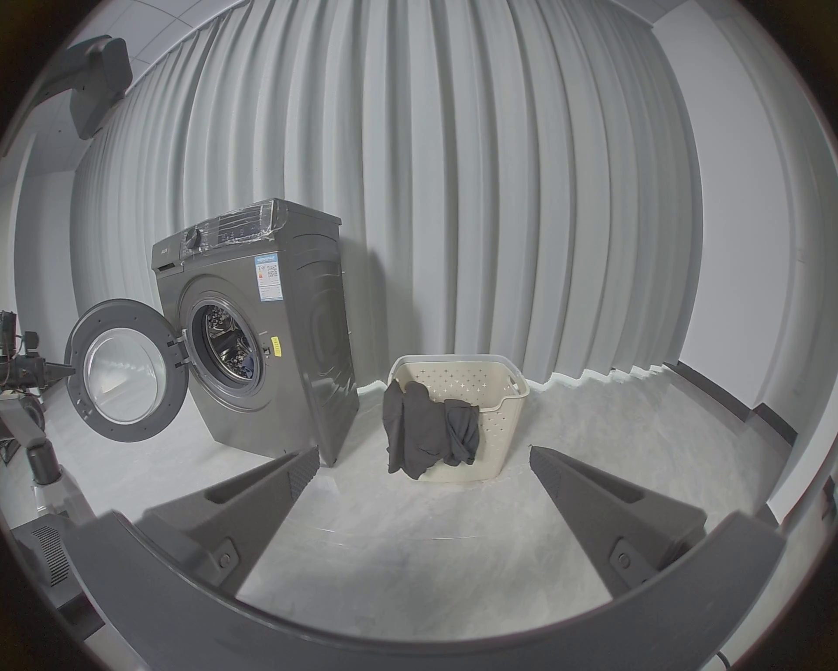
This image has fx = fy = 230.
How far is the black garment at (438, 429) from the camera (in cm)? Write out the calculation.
Real size: about 22.5 cm
Opposite edges: (385, 429), (477, 429)
Size in the image = 477 - 385 = 92 px
Depth = focal length * real size / size in the image = 230 * 22.5 / 92 = 56.2 cm
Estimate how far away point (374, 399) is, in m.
1.13
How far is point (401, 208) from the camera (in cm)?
91.9
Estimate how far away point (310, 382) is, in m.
0.60
